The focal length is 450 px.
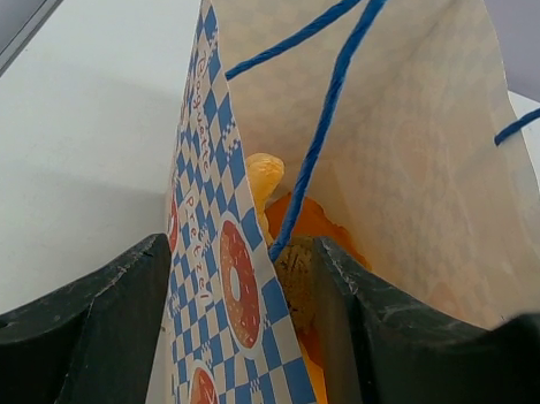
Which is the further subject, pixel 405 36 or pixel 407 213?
pixel 407 213

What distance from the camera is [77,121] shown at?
0.452 metres

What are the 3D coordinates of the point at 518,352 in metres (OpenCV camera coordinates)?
(0.021, 0.013, 0.038)

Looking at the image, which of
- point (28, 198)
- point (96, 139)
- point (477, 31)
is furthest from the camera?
point (96, 139)

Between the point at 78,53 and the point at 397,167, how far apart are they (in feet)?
1.242

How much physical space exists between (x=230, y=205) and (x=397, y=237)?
0.197 metres

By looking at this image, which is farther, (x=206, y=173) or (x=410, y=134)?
(x=410, y=134)

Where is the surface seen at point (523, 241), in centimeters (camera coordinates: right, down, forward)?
(11.1, 1.7, 20.1)

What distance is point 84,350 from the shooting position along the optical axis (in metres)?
0.077

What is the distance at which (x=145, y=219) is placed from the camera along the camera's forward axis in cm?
42.1

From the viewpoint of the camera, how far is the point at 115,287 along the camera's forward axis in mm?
96

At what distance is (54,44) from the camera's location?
1.619 feet

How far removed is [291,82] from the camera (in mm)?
307

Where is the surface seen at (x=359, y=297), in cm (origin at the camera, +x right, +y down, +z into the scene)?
(1.8, 1.9, 9.2)

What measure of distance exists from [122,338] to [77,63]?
18.42 inches

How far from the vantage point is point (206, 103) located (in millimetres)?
189

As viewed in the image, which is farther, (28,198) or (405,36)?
(28,198)

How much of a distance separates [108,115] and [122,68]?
71 millimetres

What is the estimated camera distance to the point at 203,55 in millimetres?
192

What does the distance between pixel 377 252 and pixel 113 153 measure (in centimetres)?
27.0

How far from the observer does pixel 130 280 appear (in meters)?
0.104

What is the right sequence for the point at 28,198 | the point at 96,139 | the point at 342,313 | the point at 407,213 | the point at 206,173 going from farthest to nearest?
the point at 96,139, the point at 28,198, the point at 407,213, the point at 206,173, the point at 342,313

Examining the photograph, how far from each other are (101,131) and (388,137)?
0.287 meters
